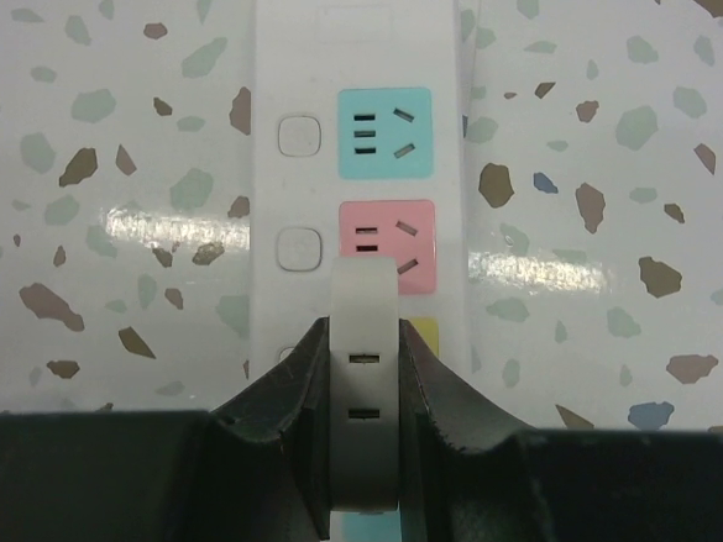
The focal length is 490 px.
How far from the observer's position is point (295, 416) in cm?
7.7

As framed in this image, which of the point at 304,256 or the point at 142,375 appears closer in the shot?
the point at 304,256

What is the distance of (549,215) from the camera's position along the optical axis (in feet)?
0.66

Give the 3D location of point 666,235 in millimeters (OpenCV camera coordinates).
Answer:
(128, -15, 201)

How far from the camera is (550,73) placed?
0.682 feet

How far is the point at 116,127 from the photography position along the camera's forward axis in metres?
0.21

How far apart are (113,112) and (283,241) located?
4.11 inches

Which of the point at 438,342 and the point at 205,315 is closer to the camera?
the point at 438,342

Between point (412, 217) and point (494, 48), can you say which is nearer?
point (412, 217)

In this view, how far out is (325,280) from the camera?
0.17 meters

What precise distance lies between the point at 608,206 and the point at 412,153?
9.2cm

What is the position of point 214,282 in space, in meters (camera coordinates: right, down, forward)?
(-0.061, 0.005, 0.201)

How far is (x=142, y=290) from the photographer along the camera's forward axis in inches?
7.93

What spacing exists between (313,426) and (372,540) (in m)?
0.12

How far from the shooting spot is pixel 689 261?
199 mm

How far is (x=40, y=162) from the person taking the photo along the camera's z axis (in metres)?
0.21

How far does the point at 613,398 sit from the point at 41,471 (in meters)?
0.21

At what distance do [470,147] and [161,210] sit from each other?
13.3 cm

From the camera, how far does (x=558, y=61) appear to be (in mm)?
208

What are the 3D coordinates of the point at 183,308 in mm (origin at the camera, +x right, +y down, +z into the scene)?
(-73, 15, 201)

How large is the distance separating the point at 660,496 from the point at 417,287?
0.458ft
